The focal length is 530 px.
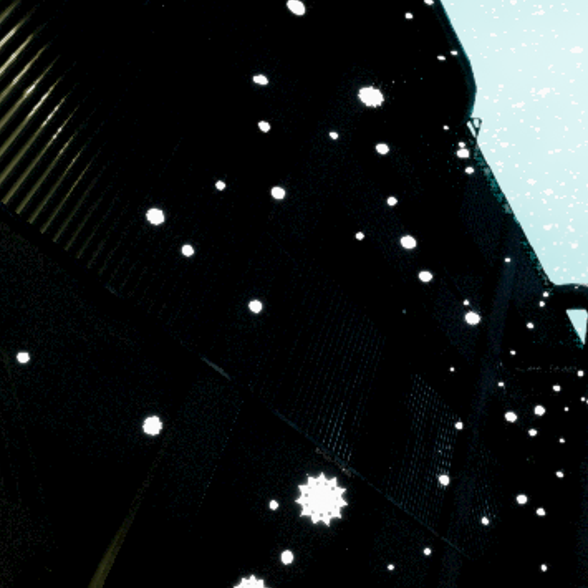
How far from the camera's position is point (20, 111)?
609 cm

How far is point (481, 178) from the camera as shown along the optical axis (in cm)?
1592

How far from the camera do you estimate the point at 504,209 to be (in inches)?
662

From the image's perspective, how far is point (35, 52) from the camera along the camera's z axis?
6313 mm

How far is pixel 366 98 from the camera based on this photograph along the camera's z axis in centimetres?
369

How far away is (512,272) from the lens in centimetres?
1649

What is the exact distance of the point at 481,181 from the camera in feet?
52.2

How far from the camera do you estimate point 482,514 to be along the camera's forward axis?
45.7ft
